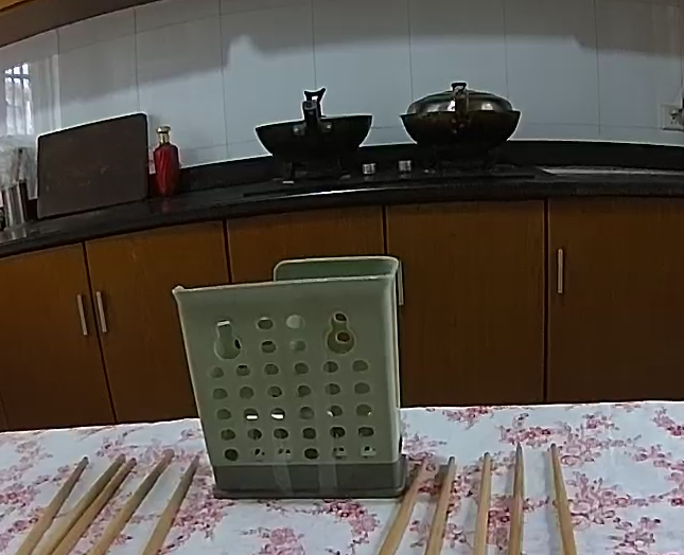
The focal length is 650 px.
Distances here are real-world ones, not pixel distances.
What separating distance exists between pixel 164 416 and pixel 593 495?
1.45m

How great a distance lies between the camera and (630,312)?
59.17 inches

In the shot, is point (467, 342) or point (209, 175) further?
point (209, 175)

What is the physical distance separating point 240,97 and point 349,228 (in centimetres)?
79.5

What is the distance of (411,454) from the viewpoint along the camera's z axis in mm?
449

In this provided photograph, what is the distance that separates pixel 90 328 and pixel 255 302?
4.562 feet

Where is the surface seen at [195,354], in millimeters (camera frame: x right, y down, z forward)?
(-91, 44, 395)

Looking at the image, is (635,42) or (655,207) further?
(635,42)

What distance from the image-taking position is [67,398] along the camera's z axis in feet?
5.47

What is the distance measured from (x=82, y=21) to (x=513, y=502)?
7.409 ft

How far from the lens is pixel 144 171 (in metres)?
2.06

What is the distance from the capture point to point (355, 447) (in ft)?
1.29

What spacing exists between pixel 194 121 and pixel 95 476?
1.78m

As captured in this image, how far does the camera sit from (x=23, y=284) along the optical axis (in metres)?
1.62

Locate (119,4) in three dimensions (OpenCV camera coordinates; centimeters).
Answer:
(-75.9, -94.9, 198.0)

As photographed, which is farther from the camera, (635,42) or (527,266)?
(635,42)

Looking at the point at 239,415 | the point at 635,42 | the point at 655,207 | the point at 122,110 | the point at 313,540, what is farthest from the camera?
the point at 122,110

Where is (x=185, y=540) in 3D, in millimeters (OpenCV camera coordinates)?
(-99, 154, 364)

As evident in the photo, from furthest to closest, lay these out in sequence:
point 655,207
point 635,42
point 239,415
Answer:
point 635,42 > point 655,207 > point 239,415

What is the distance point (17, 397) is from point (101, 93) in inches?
41.17

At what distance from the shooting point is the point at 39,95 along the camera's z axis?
6.953 ft

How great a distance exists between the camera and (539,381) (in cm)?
156.0

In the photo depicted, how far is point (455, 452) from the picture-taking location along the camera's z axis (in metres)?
0.45
